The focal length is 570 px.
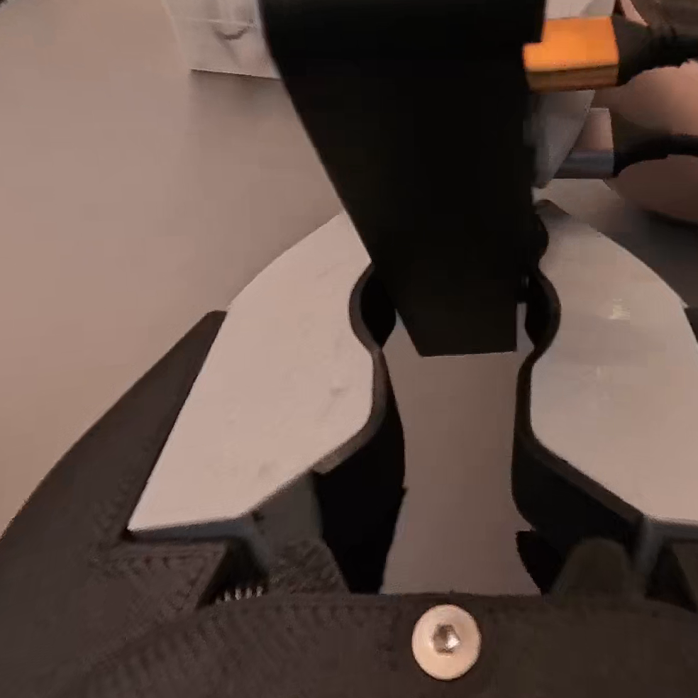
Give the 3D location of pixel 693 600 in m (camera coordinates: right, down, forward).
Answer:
(0.035, 0.024, 0.056)

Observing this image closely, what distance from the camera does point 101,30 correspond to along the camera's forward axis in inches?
19.50

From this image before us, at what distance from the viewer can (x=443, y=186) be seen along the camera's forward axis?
0.07m

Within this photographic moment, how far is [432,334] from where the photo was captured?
0.387 feet

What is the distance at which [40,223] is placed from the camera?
15.64 inches

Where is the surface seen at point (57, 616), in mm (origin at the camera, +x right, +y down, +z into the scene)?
(-26, 24, 68)

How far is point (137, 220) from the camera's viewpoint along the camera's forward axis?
1.308 ft

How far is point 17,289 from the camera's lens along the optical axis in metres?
0.38

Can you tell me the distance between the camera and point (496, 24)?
0.151 ft

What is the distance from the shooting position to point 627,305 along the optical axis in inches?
3.40

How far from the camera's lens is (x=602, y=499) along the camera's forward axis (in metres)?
0.07
